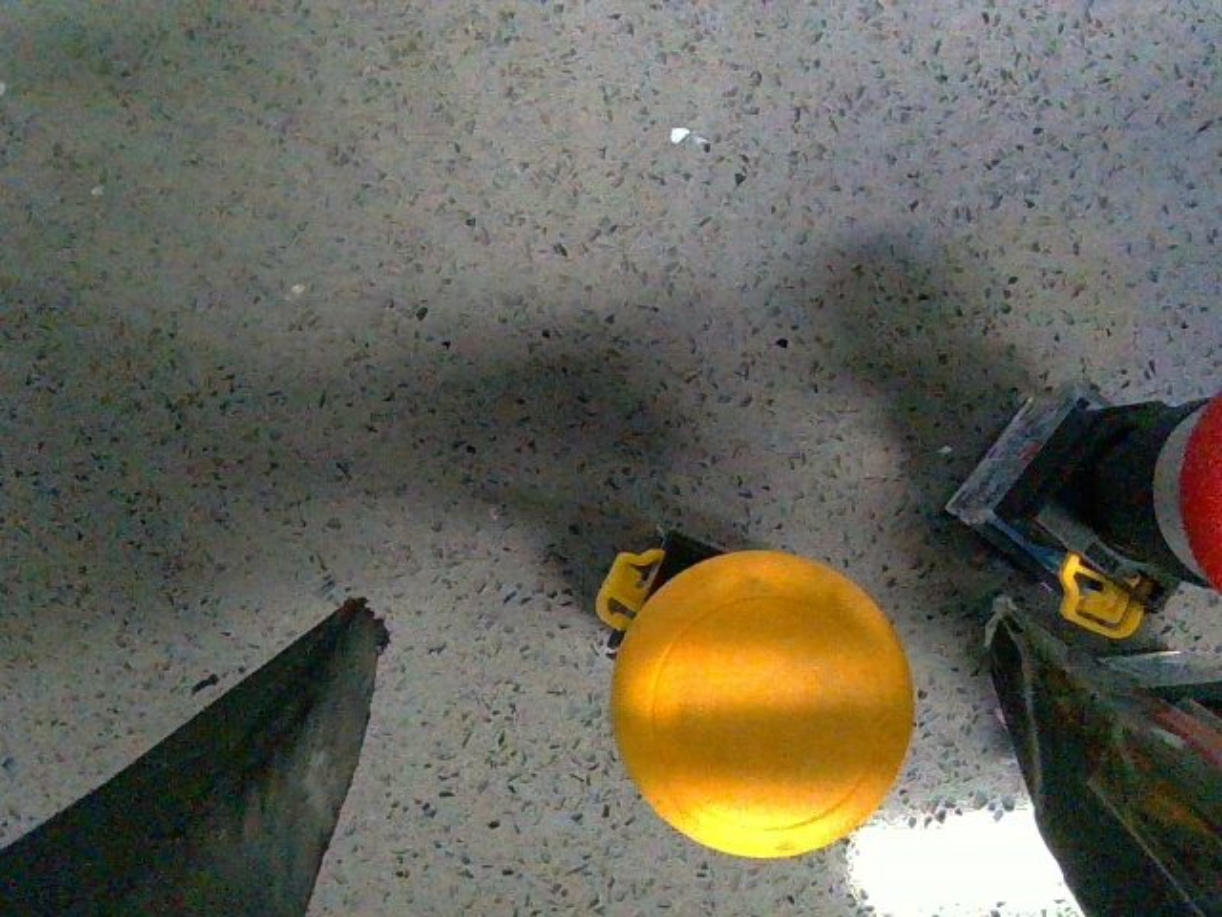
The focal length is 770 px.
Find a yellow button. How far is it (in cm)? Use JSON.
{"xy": [762, 700], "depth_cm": 9.3}
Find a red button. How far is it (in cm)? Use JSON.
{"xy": [1201, 486], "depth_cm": 9.5}
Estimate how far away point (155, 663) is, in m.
0.174
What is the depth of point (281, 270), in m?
0.181
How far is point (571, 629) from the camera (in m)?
0.170
